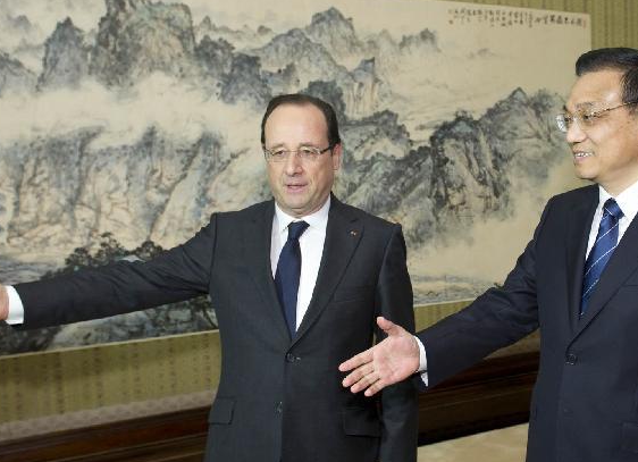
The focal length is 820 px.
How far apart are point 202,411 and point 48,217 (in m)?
1.11

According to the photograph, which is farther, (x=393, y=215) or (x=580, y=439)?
(x=393, y=215)

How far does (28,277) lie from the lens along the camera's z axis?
11.2ft

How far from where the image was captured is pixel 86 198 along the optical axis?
3506mm

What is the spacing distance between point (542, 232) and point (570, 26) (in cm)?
312

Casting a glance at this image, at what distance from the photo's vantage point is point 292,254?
205cm

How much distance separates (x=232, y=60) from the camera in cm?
375

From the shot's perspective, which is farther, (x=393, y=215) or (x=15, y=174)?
(x=393, y=215)

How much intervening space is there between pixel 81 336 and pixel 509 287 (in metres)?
2.14

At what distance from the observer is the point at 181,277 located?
2162mm

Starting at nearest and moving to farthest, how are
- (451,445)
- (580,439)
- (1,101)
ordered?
(580,439), (1,101), (451,445)

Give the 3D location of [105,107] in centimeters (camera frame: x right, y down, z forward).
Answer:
(-91, -53, 352)

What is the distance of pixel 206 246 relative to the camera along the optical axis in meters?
2.15

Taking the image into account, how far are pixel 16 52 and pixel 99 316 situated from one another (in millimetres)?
1671

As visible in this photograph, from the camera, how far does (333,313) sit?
198 cm

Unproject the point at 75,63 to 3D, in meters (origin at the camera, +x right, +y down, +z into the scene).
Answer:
(-1.01, -0.70, 3.45)

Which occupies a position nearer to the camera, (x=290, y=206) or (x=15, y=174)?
(x=290, y=206)

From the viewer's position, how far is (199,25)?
12.1ft

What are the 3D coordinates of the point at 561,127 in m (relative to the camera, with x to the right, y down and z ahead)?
(0.56, -0.24, 1.88)

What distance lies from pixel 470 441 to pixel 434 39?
6.87ft

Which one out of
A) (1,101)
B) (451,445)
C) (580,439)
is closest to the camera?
(580,439)

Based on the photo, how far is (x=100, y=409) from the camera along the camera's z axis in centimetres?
360

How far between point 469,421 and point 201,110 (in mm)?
2107
